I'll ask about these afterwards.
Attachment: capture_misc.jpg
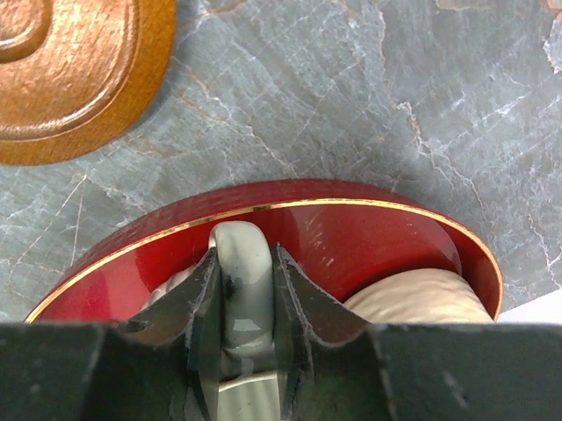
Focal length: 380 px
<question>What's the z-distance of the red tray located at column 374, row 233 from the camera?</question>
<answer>20.7 cm.</answer>
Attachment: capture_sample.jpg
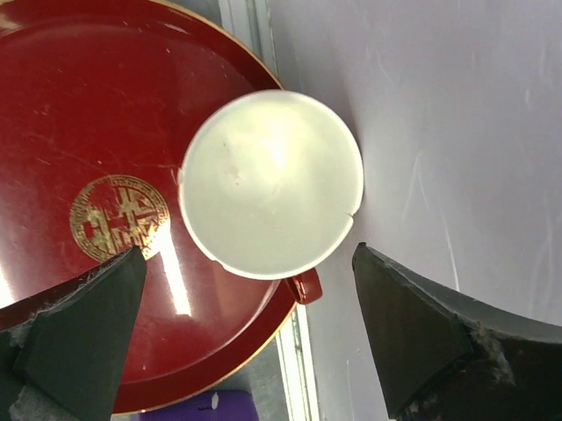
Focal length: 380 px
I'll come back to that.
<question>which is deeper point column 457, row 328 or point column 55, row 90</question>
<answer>Point column 55, row 90.</answer>
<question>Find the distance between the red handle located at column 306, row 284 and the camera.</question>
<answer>25.7 cm.</answer>
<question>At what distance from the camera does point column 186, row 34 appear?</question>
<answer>25.7 cm.</answer>
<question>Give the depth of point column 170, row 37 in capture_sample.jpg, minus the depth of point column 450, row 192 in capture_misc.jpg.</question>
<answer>5.0 cm.</answer>
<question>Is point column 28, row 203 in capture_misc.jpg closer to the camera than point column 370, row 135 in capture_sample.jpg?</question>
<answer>Yes.</answer>
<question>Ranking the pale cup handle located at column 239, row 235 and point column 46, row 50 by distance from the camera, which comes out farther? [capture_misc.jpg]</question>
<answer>The pale cup handle located at column 239, row 235.</answer>
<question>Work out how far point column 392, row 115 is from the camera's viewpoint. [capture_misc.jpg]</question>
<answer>16.6 cm.</answer>
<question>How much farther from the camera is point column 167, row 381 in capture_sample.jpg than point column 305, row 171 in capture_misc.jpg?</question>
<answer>13.5 cm.</answer>
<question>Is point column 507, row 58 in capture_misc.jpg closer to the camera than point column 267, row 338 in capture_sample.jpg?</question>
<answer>Yes.</answer>
